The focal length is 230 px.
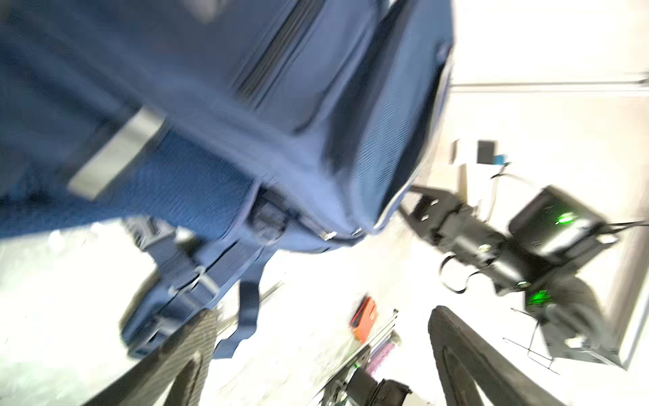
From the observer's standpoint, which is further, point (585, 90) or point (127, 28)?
point (585, 90)

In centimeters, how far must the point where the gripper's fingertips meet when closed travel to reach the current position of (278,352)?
28.2

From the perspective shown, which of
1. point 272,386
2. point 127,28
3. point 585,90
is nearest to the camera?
point 127,28

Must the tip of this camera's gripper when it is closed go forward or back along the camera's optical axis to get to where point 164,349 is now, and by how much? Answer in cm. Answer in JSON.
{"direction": "back", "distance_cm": 2.5}

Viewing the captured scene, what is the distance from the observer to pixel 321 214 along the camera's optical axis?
18.7cm

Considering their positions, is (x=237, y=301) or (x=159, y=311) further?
(x=237, y=301)

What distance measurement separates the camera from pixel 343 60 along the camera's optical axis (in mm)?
142

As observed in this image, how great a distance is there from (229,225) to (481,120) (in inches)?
31.60

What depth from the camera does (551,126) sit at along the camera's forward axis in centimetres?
60.4

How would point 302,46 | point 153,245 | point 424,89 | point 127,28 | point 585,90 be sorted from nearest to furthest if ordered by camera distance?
point 127,28 → point 302,46 → point 153,245 → point 424,89 → point 585,90

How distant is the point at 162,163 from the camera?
0.393 feet

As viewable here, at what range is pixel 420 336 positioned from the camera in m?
0.758

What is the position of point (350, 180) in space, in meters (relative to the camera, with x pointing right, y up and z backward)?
(0.018, 0.009, -0.157)

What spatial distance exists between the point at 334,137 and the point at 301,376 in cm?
40.2

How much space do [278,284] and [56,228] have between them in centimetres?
21.8

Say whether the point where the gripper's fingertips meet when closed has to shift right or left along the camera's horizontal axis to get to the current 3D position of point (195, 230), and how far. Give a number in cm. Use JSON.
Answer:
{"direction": "left", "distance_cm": 8.2}

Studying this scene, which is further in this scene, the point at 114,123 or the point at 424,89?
the point at 424,89

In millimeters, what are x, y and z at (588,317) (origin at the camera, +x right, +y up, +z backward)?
(263, -115, -226)

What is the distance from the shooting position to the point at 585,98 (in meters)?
0.568

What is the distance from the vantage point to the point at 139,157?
0.111 metres

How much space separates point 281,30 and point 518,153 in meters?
0.775

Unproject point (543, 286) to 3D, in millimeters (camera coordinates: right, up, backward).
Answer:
(248, -97, -257)

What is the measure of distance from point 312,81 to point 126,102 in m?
0.091

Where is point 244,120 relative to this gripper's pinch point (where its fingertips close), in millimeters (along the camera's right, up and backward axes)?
(-41, 87, -25)

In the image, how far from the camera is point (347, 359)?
1.729ft

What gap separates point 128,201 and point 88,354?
12.8 cm

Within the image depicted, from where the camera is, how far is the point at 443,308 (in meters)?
0.087
